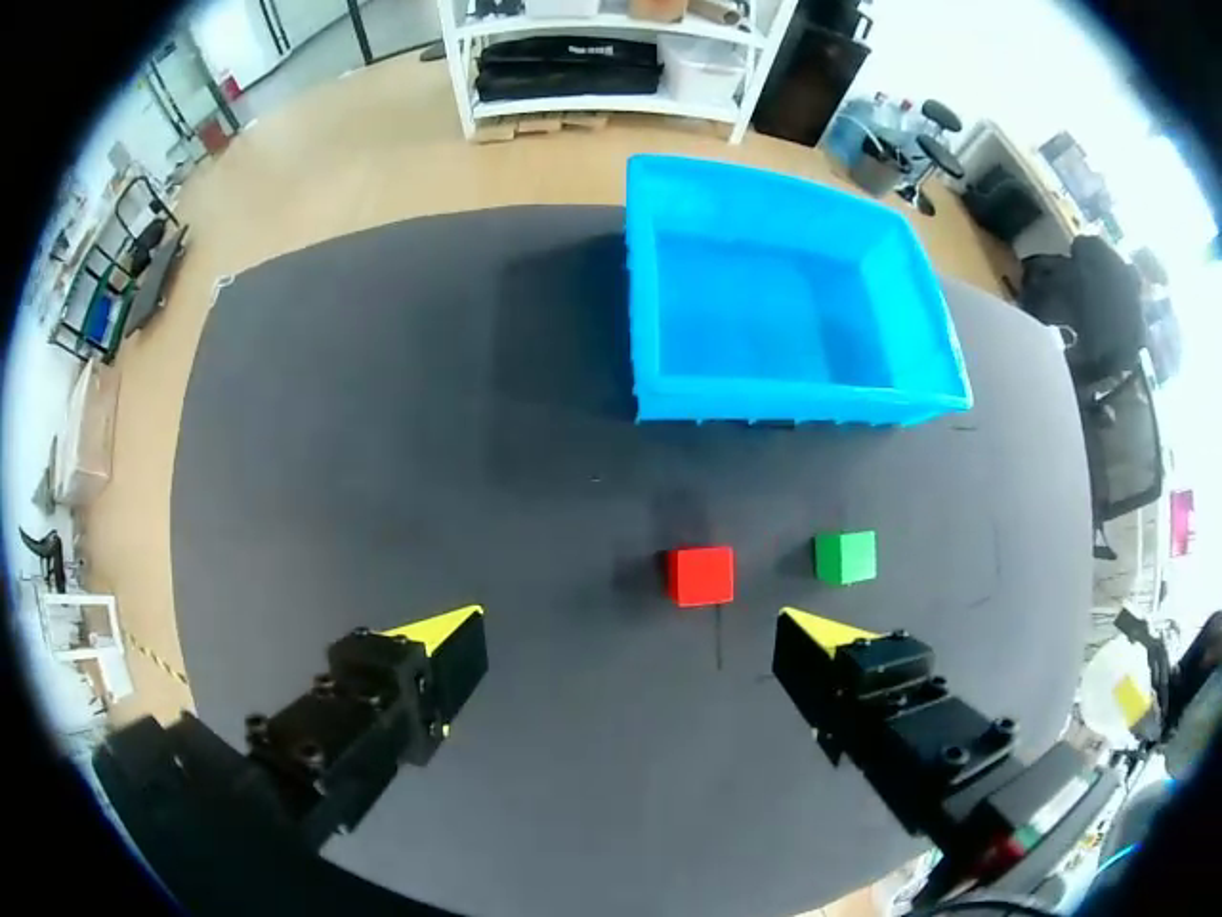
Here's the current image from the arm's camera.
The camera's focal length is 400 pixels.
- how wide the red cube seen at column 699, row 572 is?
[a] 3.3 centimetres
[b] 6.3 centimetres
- a
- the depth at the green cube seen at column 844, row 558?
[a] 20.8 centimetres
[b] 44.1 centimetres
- a
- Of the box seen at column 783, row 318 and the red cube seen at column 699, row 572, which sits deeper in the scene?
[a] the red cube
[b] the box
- b
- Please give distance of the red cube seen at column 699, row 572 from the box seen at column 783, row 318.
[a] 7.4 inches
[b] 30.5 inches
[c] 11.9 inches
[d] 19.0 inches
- a
